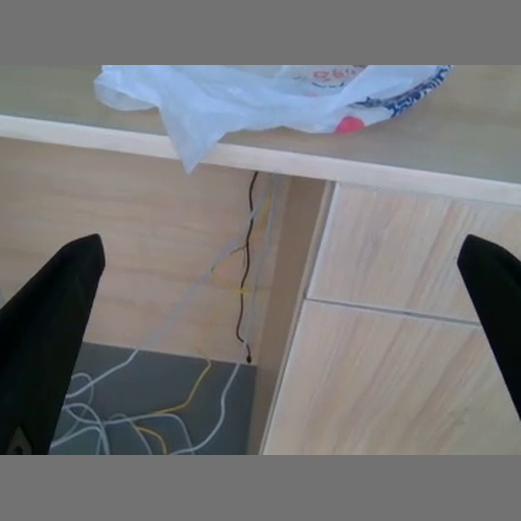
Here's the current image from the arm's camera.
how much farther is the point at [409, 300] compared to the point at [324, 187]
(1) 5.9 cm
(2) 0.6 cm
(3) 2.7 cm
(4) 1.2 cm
(1) 5.9 cm

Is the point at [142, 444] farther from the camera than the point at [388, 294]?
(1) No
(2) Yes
(2) Yes

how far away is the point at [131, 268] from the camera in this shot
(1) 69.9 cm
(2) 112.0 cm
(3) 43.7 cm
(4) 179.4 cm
(2) 112.0 cm

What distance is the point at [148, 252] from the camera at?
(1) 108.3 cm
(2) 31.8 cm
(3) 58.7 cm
(1) 108.3 cm

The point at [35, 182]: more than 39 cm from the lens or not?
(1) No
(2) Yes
(2) Yes

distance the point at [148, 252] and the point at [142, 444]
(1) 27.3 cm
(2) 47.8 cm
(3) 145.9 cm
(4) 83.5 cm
(2) 47.8 cm

